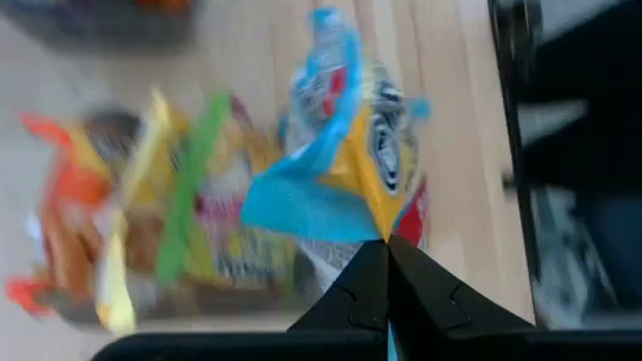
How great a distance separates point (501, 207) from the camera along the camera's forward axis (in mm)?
431

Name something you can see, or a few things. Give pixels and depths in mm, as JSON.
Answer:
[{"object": "bag", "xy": [349, 142], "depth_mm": 107}]

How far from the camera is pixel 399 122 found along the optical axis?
4.91 inches

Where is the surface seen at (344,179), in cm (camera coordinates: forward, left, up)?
(10.9, -0.7, 0.0)

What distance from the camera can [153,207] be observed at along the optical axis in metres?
0.20

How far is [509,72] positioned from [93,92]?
0.44 meters

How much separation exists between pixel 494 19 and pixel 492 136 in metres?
0.15

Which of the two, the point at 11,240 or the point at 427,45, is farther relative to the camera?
the point at 427,45

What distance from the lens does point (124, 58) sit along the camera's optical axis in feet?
1.07

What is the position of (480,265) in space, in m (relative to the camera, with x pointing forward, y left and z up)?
(0.413, -0.177, -0.094)

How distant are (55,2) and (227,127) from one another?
134mm

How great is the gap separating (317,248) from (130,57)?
0.952ft

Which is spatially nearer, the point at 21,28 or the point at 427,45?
the point at 21,28

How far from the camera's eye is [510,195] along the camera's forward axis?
438 millimetres

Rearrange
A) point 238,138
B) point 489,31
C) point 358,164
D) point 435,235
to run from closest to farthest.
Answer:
point 358,164
point 238,138
point 435,235
point 489,31

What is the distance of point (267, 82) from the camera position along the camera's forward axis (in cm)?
36.3

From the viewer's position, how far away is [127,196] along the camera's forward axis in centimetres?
19.5

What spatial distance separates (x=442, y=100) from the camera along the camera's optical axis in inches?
16.63
